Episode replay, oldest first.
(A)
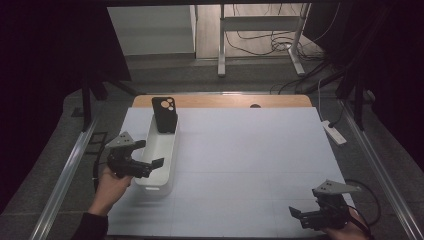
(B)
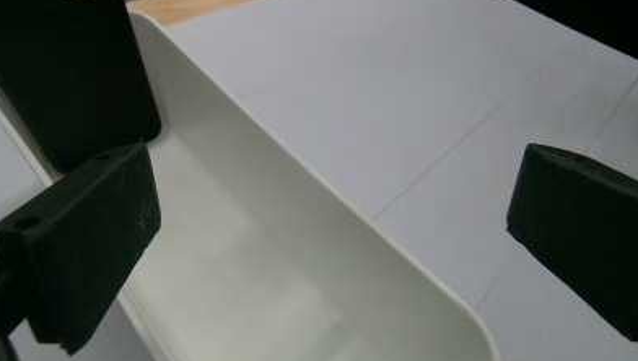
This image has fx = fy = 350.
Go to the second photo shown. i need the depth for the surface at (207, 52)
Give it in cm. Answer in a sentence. Measured from the camera, the surface at (207, 52) is 35.8 cm away.
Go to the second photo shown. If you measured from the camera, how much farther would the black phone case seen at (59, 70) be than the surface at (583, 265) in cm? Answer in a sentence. Compared with the surface at (583, 265), the black phone case seen at (59, 70) is farther from the lens by 12.8 cm.
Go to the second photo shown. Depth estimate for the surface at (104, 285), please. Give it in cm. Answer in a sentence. The z-distance from the camera to the surface at (104, 285) is 6.8 cm.
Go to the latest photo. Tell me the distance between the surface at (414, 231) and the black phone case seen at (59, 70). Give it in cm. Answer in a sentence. A string stretched from the surface at (414, 231) to the black phone case seen at (59, 70) would measure 25.4 cm.
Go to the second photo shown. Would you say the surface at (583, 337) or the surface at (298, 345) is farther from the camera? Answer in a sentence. Between the surface at (583, 337) and the surface at (298, 345), the more distant from the lens is the surface at (583, 337).
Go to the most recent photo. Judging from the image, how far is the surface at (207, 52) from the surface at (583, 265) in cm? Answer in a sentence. The surface at (207, 52) and the surface at (583, 265) are 36.2 cm apart.
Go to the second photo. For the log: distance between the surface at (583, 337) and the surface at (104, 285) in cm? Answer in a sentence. Between the surface at (583, 337) and the surface at (104, 285), the distance is 29.3 cm.
